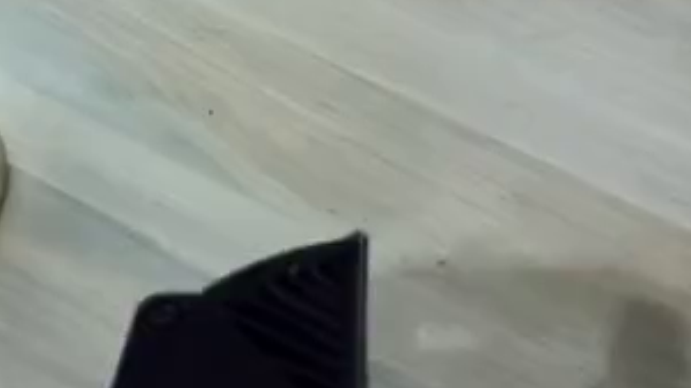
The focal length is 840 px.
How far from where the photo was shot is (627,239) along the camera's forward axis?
0.447 meters

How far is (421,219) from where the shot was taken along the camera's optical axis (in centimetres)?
46.4

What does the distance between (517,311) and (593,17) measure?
0.172 m

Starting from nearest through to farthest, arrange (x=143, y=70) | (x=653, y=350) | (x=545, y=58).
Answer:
(x=653, y=350) → (x=545, y=58) → (x=143, y=70)

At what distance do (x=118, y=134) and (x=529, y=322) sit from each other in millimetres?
260

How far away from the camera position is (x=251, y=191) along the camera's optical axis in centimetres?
48.0

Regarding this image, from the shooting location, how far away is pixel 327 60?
0.489m

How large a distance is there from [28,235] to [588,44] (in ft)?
1.118

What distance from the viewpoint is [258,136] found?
19.13 inches

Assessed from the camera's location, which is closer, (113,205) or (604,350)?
(604,350)

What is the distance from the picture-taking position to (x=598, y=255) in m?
0.448

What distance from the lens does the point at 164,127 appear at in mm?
494

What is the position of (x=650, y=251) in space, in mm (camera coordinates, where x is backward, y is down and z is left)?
(-444, 31, -164)

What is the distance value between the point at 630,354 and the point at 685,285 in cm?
4.7

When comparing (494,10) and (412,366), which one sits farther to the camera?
(494,10)

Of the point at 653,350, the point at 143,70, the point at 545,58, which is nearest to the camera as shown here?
the point at 653,350

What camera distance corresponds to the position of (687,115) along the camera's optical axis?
1.492 feet

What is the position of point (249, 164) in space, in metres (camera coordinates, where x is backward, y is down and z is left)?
(-0.484, -0.017, 0.055)

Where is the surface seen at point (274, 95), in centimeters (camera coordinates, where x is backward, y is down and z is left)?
(-48.9, -5.7, 4.1)

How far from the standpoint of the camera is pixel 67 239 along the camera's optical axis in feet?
1.608

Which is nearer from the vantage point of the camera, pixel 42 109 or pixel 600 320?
pixel 600 320

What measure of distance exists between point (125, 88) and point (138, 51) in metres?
0.024

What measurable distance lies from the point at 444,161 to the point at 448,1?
0.313 ft
